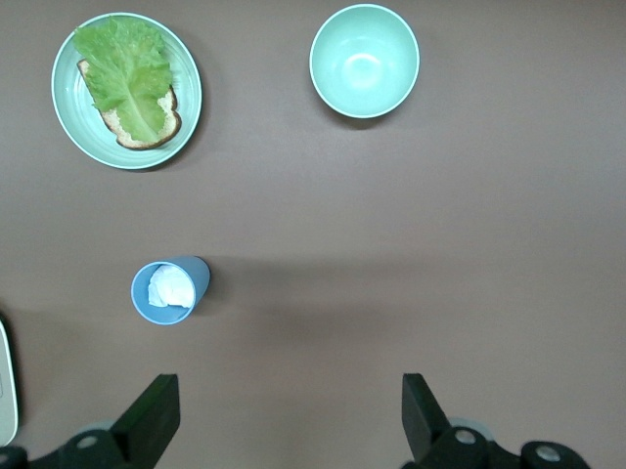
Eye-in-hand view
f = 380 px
Input: How much space is there between your fingertips and the blue cup located at (194, 268)? No need to be exact.
Output: about 0.37 meters
